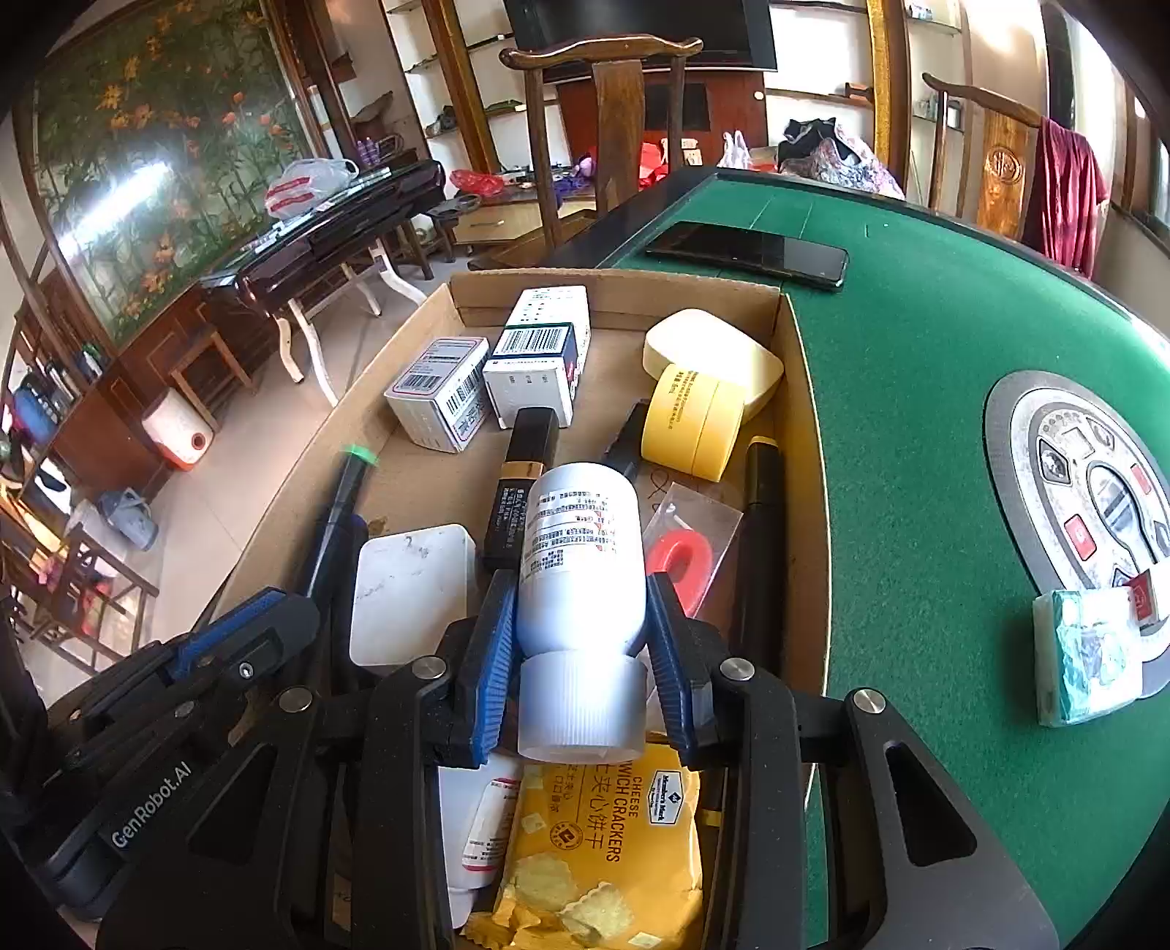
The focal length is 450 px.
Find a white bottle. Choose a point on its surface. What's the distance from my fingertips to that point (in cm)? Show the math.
Where the fingertips would meet: at (582, 601), depth: about 12.9 cm
White bottle: at (583, 572), depth: about 10.1 cm
Forward = object depth - fingertip depth = 10.1 - 12.9 = -2.8 cm
Right of the fingertips: about 0.0 cm
Down from the fingertips: about -1.5 cm
Straight-line distance = sqrt(forward^2 + right^2 + down^2) = sqrt((-2.8)^2 + 0.0^2 + (-1.5)^2) = 3.2 cm
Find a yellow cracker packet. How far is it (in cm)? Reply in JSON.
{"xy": [619, 816], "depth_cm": 8.4}
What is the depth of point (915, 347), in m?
0.21
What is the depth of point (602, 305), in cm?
23.9
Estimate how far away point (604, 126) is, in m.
0.63
